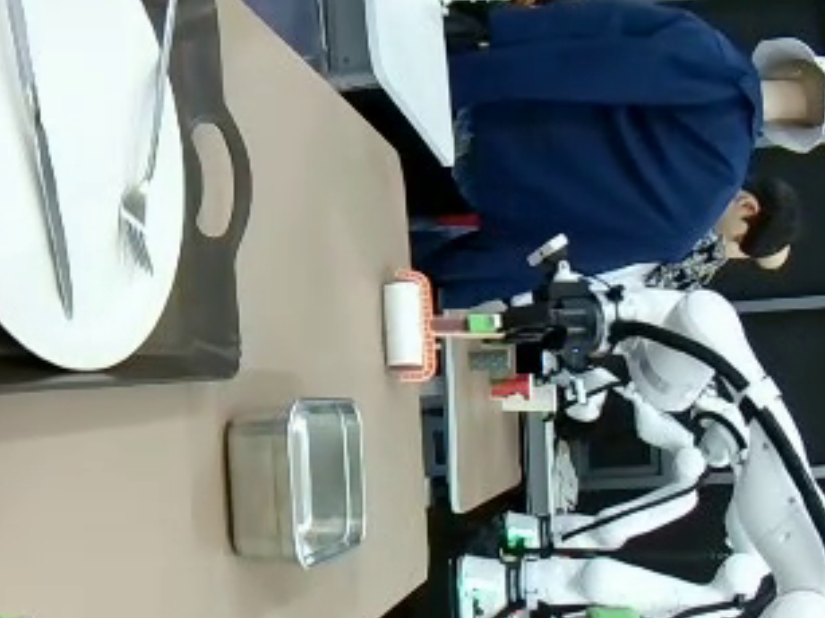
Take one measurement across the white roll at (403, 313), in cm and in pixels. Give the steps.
Actual size ~ 11.0 cm
Endpoints: (403, 280), (403, 369)
Apparent size = 369 - 280 = 89 px
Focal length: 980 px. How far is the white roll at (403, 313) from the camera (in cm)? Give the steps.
Depth = focal length * actual size / apparent size = 980 * 11.0 / 89 = 121.1 cm
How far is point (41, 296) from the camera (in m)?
0.475
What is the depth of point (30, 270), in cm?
46.6
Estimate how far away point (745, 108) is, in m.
1.804
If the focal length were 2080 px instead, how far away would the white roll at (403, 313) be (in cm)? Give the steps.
Depth = focal length * actual size / apparent size = 2080 * 11.0 / 89 = 257.1 cm
